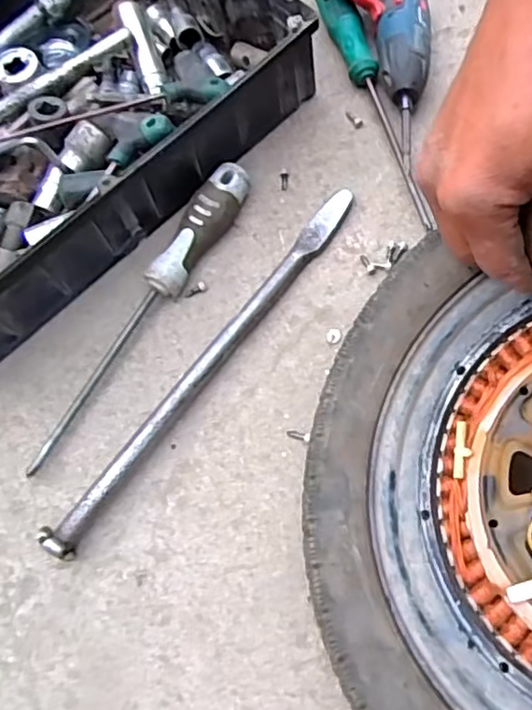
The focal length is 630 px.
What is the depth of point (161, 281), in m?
0.434
